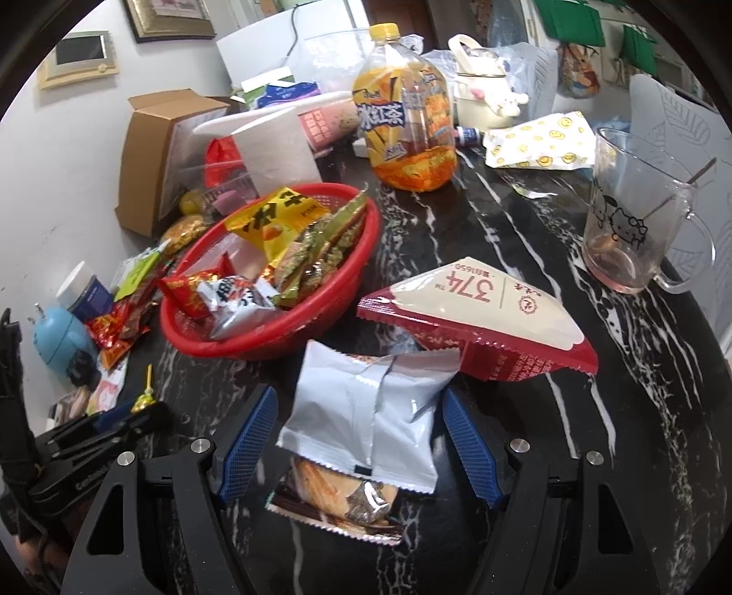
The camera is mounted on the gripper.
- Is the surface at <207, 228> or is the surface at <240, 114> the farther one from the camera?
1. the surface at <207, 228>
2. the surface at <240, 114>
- 1.
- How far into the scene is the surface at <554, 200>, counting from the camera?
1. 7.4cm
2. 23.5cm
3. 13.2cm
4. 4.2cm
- 2.
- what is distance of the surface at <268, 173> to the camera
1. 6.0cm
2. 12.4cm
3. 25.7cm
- 3.
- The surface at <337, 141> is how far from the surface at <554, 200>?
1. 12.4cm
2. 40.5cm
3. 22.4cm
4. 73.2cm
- 2.
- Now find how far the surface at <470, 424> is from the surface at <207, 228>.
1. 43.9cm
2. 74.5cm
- 1.
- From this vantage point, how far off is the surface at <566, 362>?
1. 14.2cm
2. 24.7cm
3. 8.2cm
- 3.
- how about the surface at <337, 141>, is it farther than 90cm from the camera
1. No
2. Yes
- 1.
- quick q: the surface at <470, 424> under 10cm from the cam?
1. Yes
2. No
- 1.
